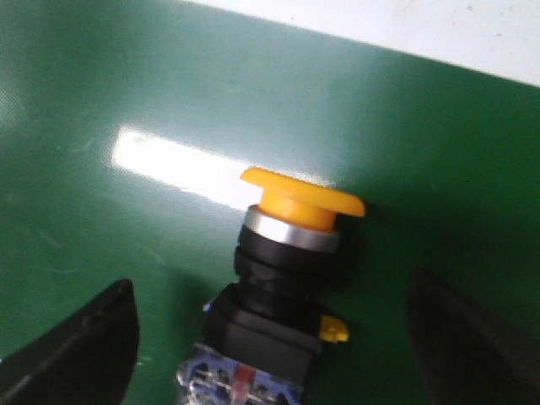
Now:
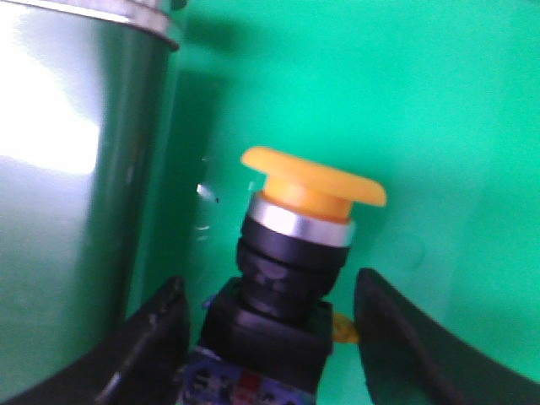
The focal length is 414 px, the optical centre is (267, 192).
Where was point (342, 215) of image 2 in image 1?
moved
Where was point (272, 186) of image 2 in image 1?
moved
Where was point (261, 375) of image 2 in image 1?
moved
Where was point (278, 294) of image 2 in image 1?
moved
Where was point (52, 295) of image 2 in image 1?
out of view
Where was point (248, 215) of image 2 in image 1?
moved
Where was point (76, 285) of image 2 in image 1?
out of view
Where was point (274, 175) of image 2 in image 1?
moved
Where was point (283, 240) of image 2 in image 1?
moved
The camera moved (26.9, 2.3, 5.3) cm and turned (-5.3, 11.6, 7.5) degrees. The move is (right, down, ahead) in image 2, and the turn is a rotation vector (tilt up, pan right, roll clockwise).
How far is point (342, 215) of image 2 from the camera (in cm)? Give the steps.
Match in image 1: it moved, so can't triangulate
Estimated depth ≈ 10.2 cm
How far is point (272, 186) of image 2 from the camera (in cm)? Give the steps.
Match in image 1: it moved, so can't triangulate
Estimated depth ≈ 10.3 cm
